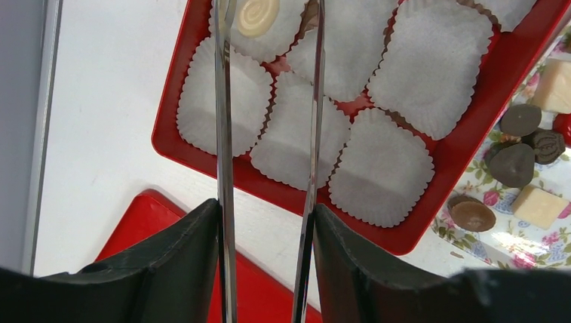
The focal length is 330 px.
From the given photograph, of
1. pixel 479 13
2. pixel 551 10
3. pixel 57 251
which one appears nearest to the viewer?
pixel 551 10

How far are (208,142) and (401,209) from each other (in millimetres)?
168

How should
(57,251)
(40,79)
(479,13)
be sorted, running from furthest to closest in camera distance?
1. (57,251)
2. (40,79)
3. (479,13)

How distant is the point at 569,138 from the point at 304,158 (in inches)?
7.64

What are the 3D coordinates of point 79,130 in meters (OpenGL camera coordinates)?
(-0.195, 0.029, -0.303)

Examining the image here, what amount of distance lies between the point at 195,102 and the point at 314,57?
103mm

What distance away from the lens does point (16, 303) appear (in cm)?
3.6

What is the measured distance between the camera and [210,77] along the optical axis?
0.27 metres

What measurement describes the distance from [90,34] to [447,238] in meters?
0.35

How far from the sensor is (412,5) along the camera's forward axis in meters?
0.23

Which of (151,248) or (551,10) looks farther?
(551,10)

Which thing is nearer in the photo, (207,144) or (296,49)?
(296,49)

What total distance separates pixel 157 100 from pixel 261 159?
10.8 cm

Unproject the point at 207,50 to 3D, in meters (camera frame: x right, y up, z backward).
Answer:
(-0.059, 0.084, -0.248)

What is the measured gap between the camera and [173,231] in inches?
4.00

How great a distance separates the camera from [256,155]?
263 mm

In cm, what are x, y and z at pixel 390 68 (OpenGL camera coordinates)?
(7.7, 6.9, -24.5)

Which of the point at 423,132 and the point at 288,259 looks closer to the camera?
the point at 423,132

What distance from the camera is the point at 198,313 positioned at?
106mm

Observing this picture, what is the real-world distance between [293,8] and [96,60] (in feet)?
0.58

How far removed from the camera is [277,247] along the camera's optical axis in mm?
308

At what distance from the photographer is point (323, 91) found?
25.2cm

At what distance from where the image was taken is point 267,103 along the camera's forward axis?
0.25 meters
